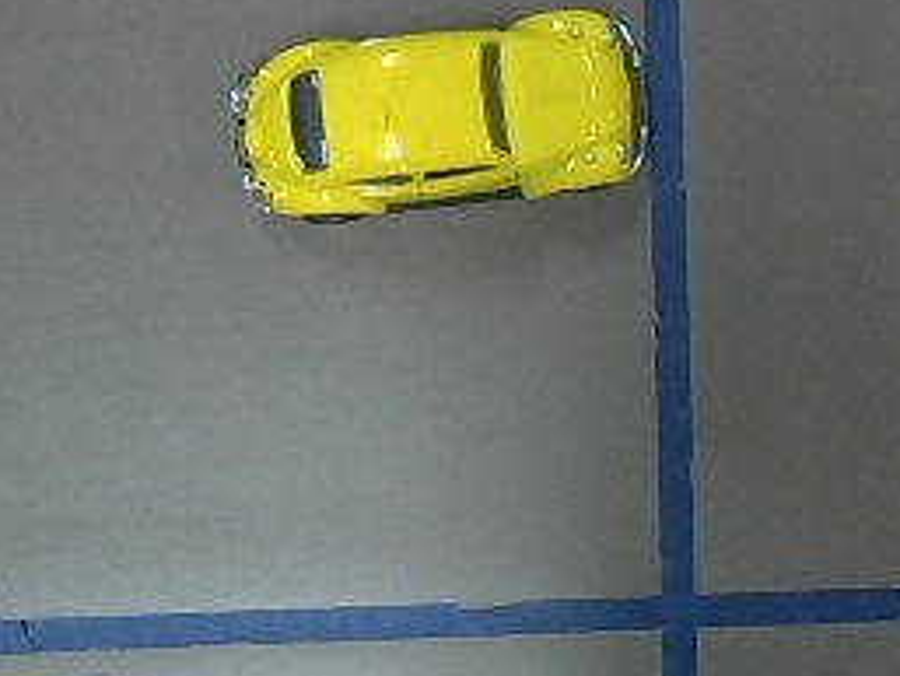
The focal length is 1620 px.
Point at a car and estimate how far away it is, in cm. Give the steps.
Location: (390, 124)
Edge pixels: (235, 142), (641, 92)
Size in the image = √((641 − 235)² + (142 − 92)²) = 409 px
Physical size ≈ 11.1 cm
Depth = focal length × physical size / size in the image = 1620 × 11.1 / 409 = 44.0 cm
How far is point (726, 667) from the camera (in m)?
0.47
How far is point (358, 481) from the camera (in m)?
0.47
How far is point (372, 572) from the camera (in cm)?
47.0
